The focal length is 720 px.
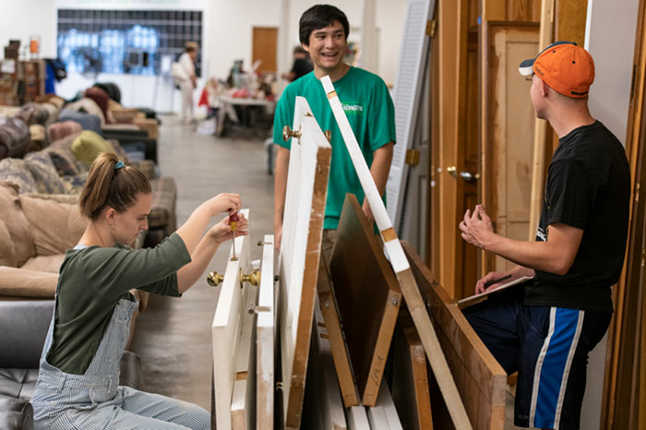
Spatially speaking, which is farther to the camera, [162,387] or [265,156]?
[265,156]

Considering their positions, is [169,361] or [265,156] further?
[265,156]

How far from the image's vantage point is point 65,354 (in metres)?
2.08

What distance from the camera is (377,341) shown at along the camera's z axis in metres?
1.62

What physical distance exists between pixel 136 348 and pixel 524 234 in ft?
8.17

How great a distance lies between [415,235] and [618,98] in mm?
2436

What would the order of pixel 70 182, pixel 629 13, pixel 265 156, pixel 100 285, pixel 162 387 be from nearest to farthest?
pixel 100 285
pixel 629 13
pixel 162 387
pixel 70 182
pixel 265 156

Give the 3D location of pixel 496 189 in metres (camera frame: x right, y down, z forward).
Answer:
(0.85, -0.12, 3.51)

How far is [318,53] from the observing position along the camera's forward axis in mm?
3047

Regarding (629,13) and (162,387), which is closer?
(629,13)

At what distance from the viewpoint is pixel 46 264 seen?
443cm

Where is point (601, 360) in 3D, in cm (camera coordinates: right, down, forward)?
(106, 55, 273)

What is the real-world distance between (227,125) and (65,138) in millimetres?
10979

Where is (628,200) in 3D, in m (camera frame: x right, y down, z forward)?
(0.88, -0.04, 2.06)

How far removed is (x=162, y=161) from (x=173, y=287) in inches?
418

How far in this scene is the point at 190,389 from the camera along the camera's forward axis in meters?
3.87

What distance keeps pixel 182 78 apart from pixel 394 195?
16.1 metres

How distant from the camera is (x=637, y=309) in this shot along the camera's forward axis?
104 inches

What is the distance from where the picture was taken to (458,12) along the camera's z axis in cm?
420

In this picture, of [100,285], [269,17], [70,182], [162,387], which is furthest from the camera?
[269,17]

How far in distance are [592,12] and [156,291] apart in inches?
71.2

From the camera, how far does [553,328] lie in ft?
7.03

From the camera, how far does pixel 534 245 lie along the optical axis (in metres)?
2.02
